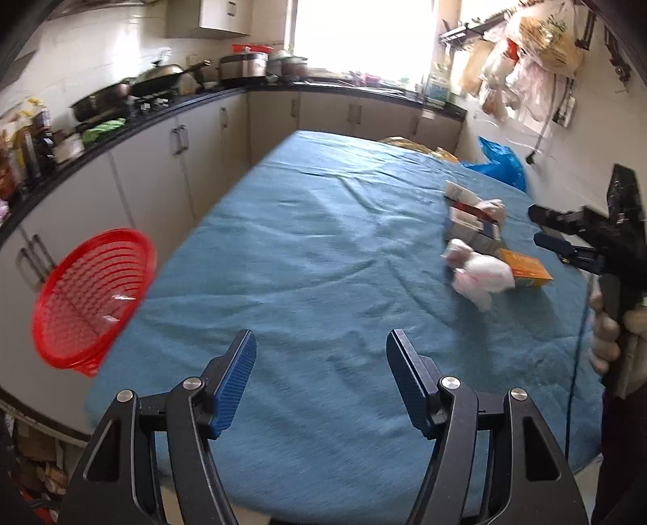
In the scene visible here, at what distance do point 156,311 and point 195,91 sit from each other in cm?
175.0

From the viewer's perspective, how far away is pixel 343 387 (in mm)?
167

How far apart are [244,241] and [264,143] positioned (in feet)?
5.338

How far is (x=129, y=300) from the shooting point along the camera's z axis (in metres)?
0.283

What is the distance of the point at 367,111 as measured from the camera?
1339mm

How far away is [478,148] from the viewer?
1063mm

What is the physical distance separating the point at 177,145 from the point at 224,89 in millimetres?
651

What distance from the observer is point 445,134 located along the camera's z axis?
132.4 cm

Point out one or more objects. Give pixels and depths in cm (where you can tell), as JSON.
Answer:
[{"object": "red basket", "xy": [89, 299]}, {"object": "blue tablecloth", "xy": [307, 250], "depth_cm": 26.6}, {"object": "blue plastic bag", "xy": [500, 164], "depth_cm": 73.0}, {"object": "crumpled white wad", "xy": [483, 275], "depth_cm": 21.0}, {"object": "black counter", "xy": [134, 121], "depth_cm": 61.9}, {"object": "orange box", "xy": [526, 271], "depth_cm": 23.7}]

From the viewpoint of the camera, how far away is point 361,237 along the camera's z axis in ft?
0.958

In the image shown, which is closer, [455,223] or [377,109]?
[455,223]

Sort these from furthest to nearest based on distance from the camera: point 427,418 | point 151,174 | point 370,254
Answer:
point 151,174 → point 370,254 → point 427,418

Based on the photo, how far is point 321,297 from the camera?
0.224 meters

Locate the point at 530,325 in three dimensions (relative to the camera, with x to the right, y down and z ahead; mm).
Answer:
(251, 69, 214)

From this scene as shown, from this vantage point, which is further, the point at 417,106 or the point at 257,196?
the point at 417,106

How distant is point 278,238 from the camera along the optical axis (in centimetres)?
27.5

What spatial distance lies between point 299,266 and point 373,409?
0.151 meters

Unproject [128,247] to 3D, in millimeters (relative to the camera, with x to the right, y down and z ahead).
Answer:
(-267, -28, 266)
